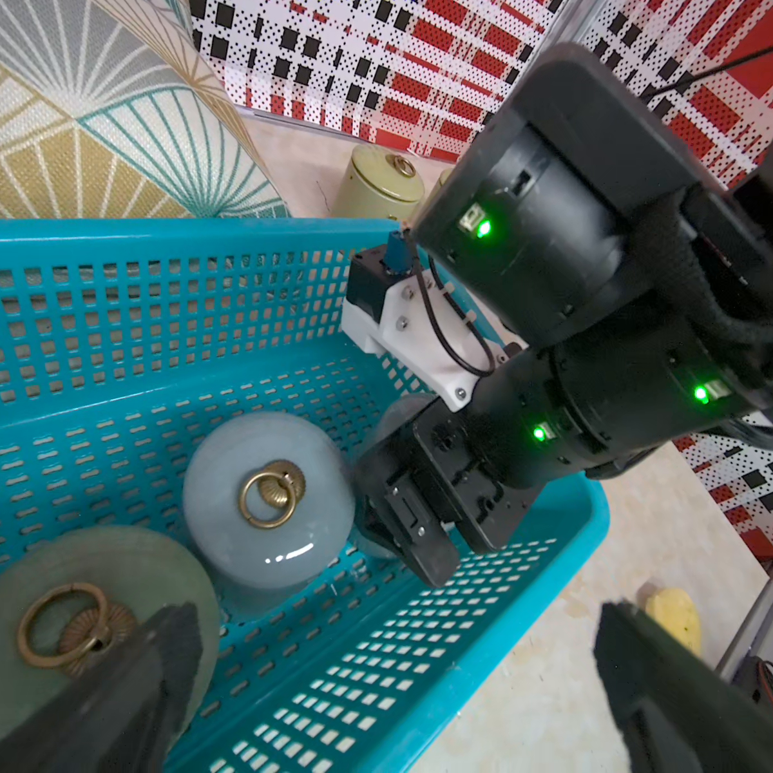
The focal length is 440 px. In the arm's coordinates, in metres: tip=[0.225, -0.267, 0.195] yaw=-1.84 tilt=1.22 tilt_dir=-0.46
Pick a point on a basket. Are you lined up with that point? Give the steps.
Basket: pixel (9, 372)
Going straight down, the gripper lands at: (229, 713)
Error right in the picture ≈ -0.149 m
Error up in the picture ≈ 0.128 m
Picture right, in the arm's axes = (cos(yaw), sin(yaw)) = (cos(-1.84), sin(-1.84)) = (-0.266, -0.964)
Picture up, in the arm's axes = (-sin(yaw), cos(yaw)) = (0.964, -0.266)
Move = error right × picture right + error up × picture up = -0.149 × (-0.266, -0.964) + 0.128 × (0.964, -0.266) = (0.163, 0.110) m
New position = tip + move = (0.225, -0.267) + (0.163, 0.110) = (0.388, -0.157) m
Distance to move = √(0.163² + 0.110²) = 0.197 m
Lined up (within 0.02 m)? 0.197 ≥ 0.02, so no
